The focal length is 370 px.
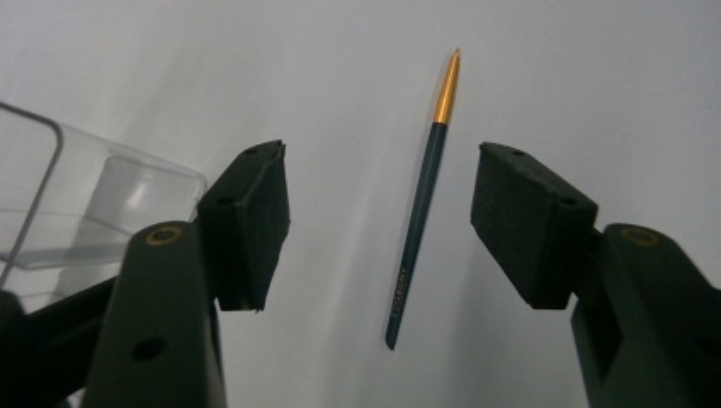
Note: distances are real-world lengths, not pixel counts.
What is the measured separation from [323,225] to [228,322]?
0.068 metres

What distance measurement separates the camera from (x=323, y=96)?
0.624 feet

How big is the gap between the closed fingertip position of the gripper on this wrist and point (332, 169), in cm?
8.2

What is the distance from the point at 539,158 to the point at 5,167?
280mm

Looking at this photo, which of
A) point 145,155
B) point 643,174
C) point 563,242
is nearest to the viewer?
point 563,242

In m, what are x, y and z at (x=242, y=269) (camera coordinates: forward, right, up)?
(0.080, -0.026, -0.014)

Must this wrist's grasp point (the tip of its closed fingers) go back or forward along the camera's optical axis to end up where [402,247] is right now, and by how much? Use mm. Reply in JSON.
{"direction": "forward", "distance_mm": 72}

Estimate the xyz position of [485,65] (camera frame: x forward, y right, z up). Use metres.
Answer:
(0.185, 0.063, 0.070)

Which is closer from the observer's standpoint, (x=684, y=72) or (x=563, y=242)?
(x=563, y=242)

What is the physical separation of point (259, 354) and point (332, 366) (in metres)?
0.037

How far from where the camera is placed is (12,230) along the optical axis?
0.196 meters

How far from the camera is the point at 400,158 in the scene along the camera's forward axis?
0.184 meters

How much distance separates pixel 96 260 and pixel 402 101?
0.178 meters

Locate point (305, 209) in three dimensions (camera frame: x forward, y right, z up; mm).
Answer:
(185, -28, -3)

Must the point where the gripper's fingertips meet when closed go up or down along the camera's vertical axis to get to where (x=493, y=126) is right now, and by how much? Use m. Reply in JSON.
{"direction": "up", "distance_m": 0.034}

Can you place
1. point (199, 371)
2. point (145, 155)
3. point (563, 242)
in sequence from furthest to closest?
point (145, 155), point (563, 242), point (199, 371)

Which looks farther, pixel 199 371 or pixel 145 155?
pixel 145 155

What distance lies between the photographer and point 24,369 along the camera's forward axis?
60mm

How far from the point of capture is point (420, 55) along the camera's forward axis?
0.617ft

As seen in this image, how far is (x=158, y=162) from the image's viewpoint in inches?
7.61

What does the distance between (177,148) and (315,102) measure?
77mm

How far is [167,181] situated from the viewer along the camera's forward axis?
192 millimetres

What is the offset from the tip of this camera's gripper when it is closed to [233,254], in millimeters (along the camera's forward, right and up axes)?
(-29, -32, -15)

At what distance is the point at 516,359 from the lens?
0.170 m

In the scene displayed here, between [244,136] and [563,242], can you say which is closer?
[563,242]

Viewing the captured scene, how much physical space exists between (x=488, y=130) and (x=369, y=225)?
0.246ft

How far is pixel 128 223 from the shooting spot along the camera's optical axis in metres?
0.191
